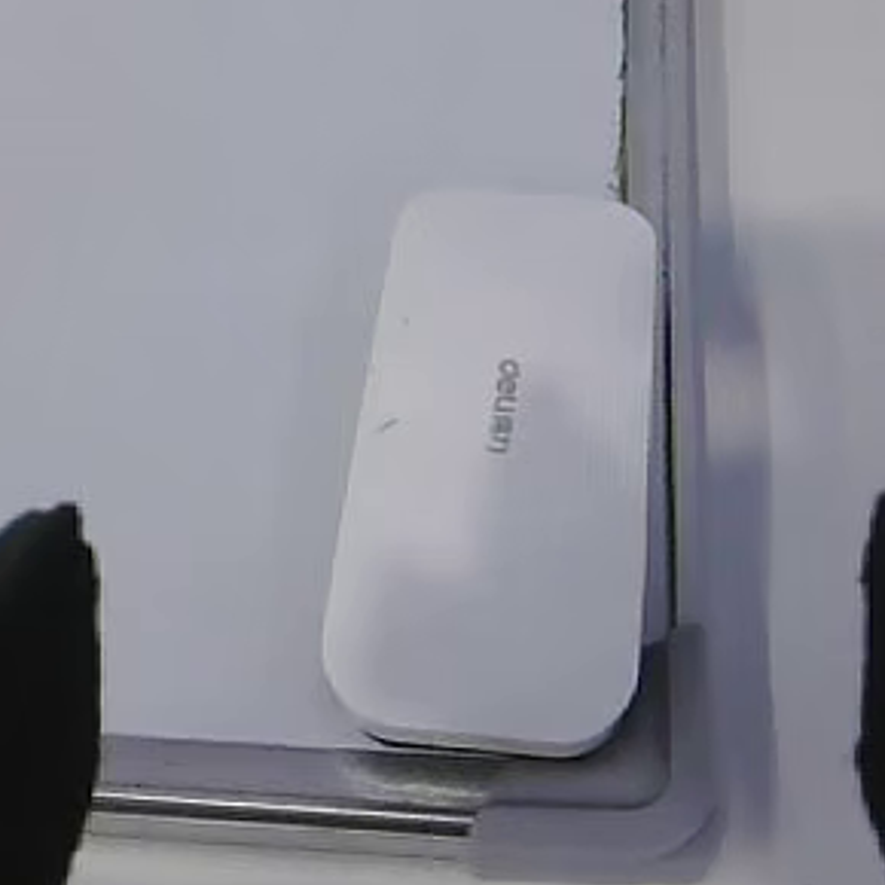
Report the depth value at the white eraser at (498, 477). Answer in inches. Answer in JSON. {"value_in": 12.0}
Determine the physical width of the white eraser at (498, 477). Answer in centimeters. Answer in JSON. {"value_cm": 6.1}
